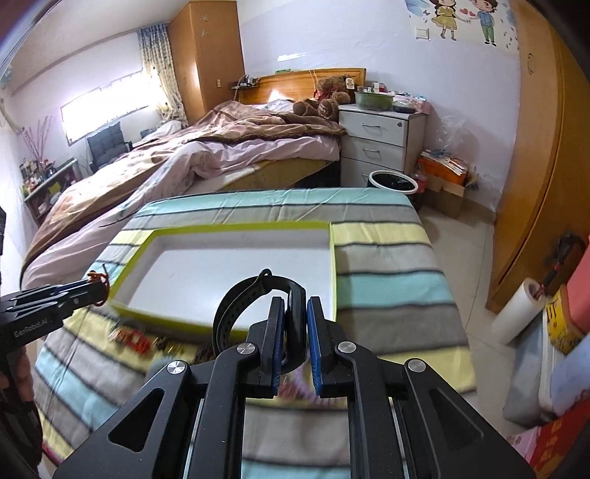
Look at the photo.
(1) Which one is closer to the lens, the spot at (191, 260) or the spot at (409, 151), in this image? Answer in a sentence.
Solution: Of the spot at (409, 151) and the spot at (191, 260), the one nearer the lens is the spot at (191, 260).
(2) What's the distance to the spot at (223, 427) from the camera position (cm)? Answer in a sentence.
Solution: Seen from the camera, the spot at (223, 427) lies at a depth of 4.0 centimetres.
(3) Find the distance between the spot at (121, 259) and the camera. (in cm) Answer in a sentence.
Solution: The camera sees the spot at (121, 259) at a depth of 32.1 centimetres.
